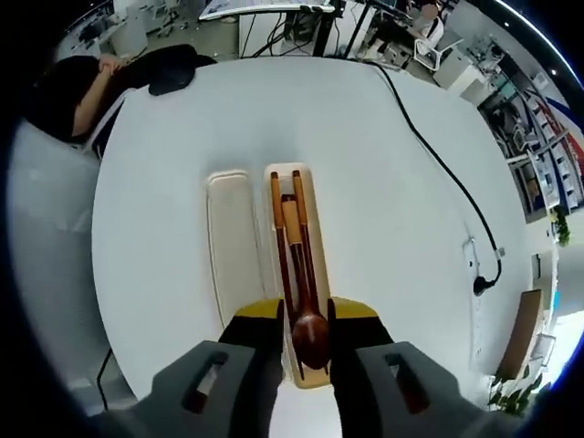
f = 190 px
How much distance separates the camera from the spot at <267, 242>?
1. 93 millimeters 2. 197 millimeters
2
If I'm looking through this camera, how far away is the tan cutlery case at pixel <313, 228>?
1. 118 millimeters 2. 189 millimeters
2
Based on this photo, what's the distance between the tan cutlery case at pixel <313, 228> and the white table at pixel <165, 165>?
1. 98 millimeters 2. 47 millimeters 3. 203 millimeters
3
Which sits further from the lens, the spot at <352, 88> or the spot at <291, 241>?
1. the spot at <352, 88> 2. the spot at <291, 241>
1
